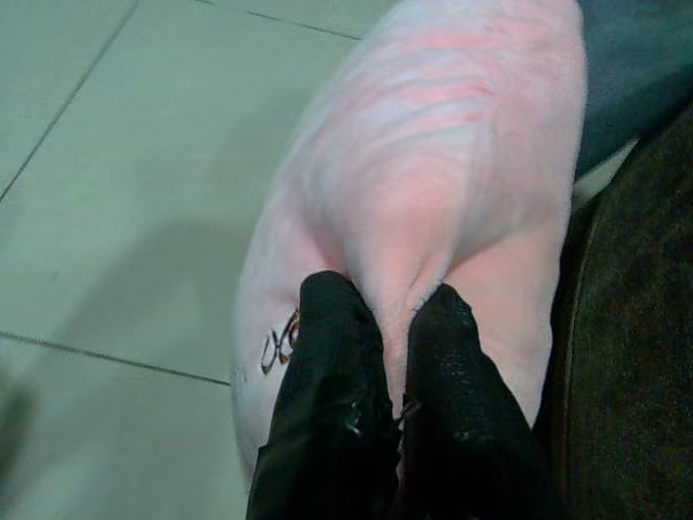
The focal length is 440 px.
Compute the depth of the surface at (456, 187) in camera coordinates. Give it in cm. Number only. 9.5
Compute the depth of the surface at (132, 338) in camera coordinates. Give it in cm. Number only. 47.9
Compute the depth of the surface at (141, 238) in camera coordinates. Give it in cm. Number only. 53.1
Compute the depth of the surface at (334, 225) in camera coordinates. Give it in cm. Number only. 11.3
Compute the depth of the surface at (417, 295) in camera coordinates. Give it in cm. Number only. 8.1
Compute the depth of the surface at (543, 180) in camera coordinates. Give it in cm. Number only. 14.1
